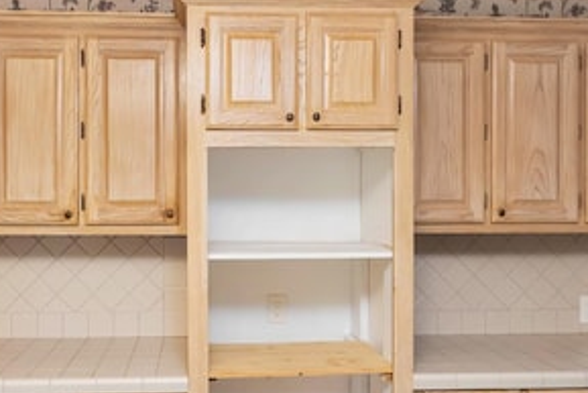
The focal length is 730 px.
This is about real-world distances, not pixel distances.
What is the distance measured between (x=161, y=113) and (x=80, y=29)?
42cm

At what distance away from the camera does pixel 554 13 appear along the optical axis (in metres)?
3.28

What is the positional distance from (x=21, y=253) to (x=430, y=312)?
68.7 inches

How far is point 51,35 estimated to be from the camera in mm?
2628

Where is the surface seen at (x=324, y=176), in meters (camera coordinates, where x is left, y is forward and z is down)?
(-0.12, 2.97, -0.08)

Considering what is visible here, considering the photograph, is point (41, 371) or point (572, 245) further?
point (572, 245)

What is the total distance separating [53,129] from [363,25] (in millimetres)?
1154

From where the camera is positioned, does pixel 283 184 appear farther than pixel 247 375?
Yes

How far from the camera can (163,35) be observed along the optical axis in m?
2.69

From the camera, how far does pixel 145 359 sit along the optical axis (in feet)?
8.43

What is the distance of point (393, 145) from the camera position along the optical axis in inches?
96.8

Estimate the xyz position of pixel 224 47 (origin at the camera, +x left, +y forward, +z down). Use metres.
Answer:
(0.23, 2.39, -0.48)

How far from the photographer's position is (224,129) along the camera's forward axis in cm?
237

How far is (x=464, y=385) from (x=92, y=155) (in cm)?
154

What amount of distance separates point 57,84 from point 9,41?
0.75ft

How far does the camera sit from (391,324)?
246 cm

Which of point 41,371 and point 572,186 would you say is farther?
point 572,186

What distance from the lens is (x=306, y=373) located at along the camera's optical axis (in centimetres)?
242

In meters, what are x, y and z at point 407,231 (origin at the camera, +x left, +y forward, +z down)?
(-0.37, 2.47, 0.12)

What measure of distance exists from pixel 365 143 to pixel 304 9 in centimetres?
48

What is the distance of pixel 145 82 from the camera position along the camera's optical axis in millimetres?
2677
